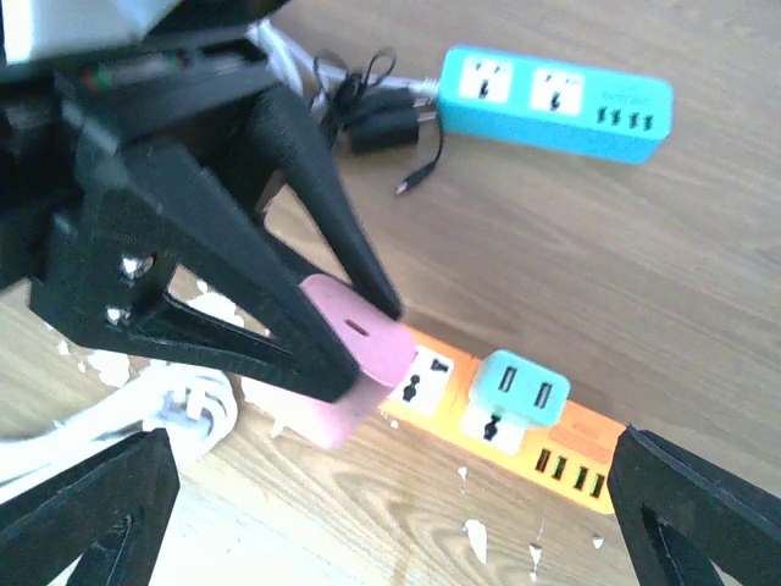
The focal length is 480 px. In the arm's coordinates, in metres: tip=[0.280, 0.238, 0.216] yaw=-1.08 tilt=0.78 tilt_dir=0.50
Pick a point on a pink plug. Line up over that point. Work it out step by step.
Pink plug: pixel (381, 344)
Spot straight below the gripper: (401, 454)
Offset right in the image ≈ -0.004 m
Offset up in the image ≈ 0.033 m
Image right, in the arm's axes = (cos(yaw), sin(yaw)) = (cos(-1.08), sin(-1.08)) = (0.471, -0.882)
Image up, in the arm's axes = (-sin(yaw), cos(yaw)) = (0.882, 0.471)
Move = offset right × image right + offset up × image up = -0.004 × (0.471, -0.882) + 0.033 × (0.882, 0.471) = (0.027, 0.019) m
Goal = tip + move = (0.280, 0.238) + (0.027, 0.019) = (0.307, 0.257) m
Length of the move = √(0.027² + 0.019²) = 0.033 m
Already lined up (within 0.02 m)? 0.033 ≥ 0.02, so no
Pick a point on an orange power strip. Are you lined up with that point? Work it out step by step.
Orange power strip: pixel (565, 457)
Spot straight below the gripper: (401, 454)
Offset right in the image ≈ 0.090 m
Offset up in the image ≈ -0.003 m
Image right, in the arm's axes = (cos(yaw), sin(yaw)) = (cos(-1.08), sin(-1.08)) = (0.471, -0.882)
Image up, in the arm's axes = (-sin(yaw), cos(yaw)) = (0.882, 0.471)
Move = offset right × image right + offset up × image up = 0.090 × (0.471, -0.882) + (-0.003) × (0.882, 0.471) = (0.040, -0.081) m
Goal = tip + move = (0.280, 0.238) + (0.040, -0.081) = (0.320, 0.157) m
Length of the move = √(0.040² + (-0.081)²) = 0.090 m
Lined up (within 0.02 m)? 0.090 ≥ 0.02, so no
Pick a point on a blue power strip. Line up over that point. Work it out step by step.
Blue power strip: pixel (500, 97)
Spot straight below the gripper: (401, 454)
Offset right in the image ≈ 0.073 m
Offset up in the image ≈ 0.232 m
Image right, in the arm's axes = (cos(yaw), sin(yaw)) = (cos(-1.08), sin(-1.08)) = (0.471, -0.882)
Image up, in the arm's axes = (-sin(yaw), cos(yaw)) = (0.882, 0.471)
Move = offset right × image right + offset up × image up = 0.073 × (0.471, -0.882) + 0.232 × (0.882, 0.471) = (0.239, 0.045) m
Goal = tip + move = (0.280, 0.238) + (0.239, 0.045) = (0.519, 0.283) m
Length of the move = √(0.239² + 0.045²) = 0.243 m
Already lined up (within 0.02 m)? 0.243 ≥ 0.02, so no
